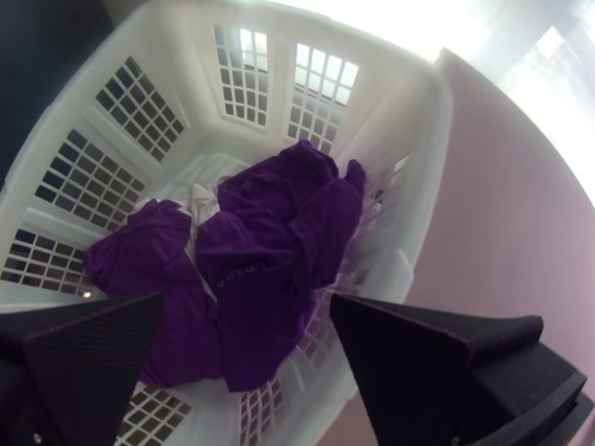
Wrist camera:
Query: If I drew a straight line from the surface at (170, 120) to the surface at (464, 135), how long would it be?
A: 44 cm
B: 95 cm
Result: A: 44 cm
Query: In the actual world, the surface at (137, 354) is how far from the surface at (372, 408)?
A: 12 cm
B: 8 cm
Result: B: 8 cm
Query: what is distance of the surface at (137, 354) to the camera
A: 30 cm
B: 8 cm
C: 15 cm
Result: B: 8 cm
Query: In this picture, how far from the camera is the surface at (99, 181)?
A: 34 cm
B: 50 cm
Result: A: 34 cm
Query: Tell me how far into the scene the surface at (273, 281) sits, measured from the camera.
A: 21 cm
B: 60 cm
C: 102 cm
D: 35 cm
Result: D: 35 cm
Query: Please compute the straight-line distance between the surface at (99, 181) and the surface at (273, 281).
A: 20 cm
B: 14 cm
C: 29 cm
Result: C: 29 cm
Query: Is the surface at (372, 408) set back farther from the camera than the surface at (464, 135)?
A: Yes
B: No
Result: B: No
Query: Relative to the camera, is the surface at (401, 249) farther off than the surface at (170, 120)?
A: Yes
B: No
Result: B: No
